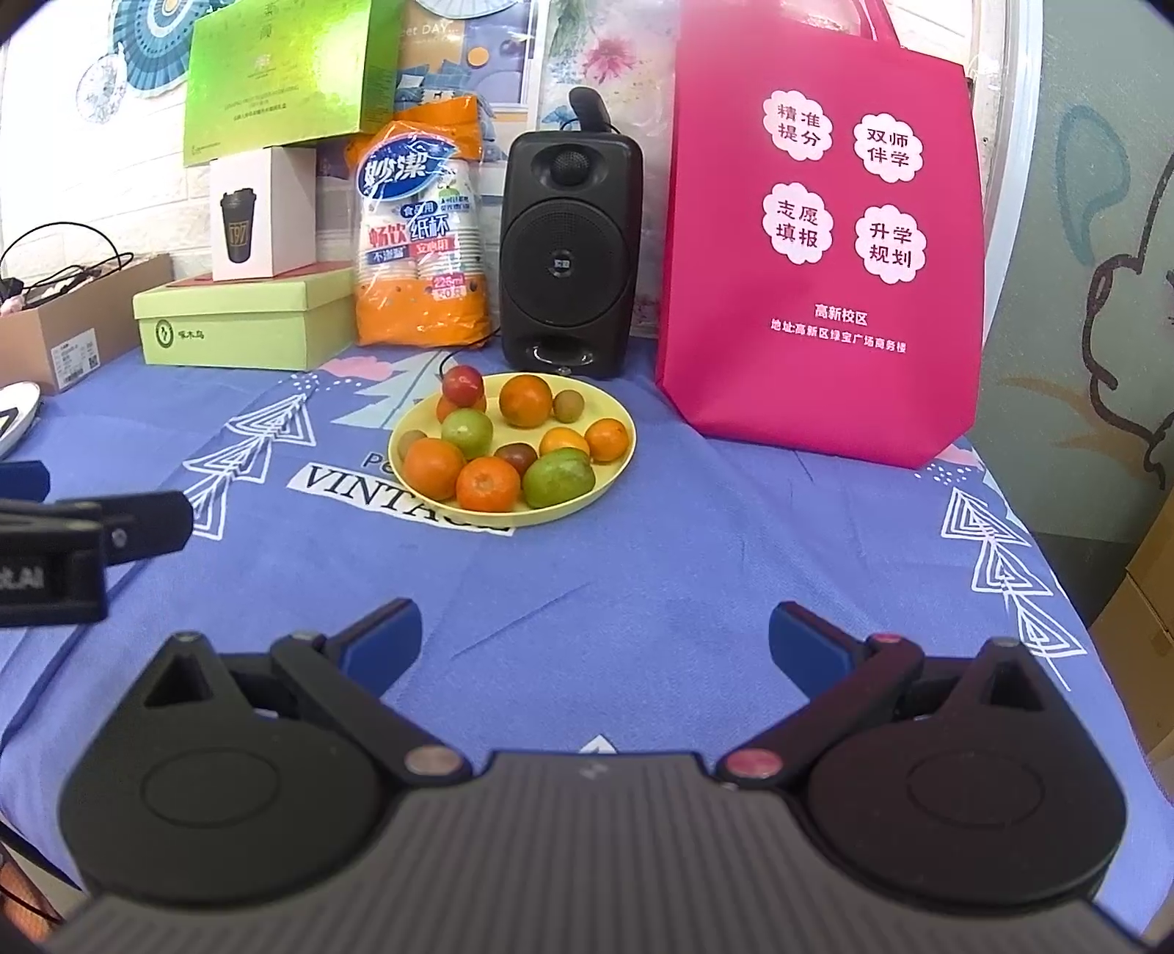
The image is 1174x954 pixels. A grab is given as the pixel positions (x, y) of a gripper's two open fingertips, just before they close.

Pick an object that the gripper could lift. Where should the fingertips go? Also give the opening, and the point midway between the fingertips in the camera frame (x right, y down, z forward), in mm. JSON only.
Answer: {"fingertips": [[493, 412], [590, 411]], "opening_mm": 80, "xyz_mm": [-39, -47, 442]}

